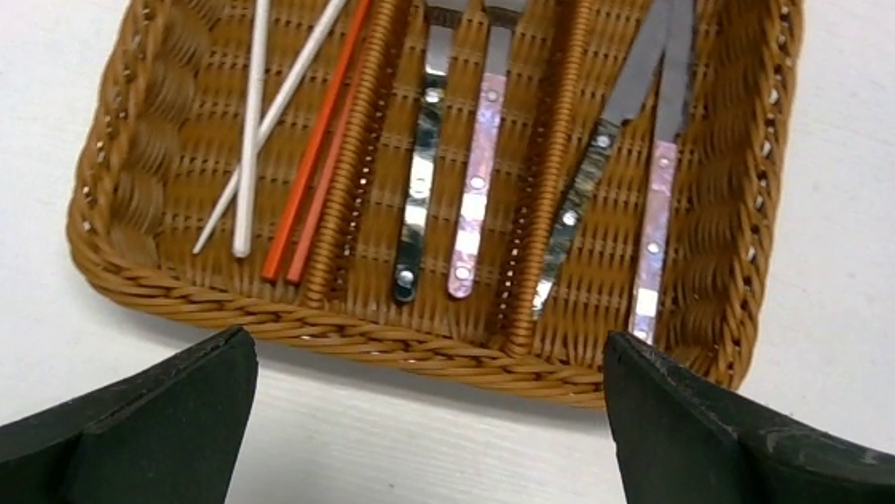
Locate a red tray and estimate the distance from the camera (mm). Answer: no red tray in this image
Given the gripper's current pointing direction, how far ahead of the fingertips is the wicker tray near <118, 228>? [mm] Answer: 96
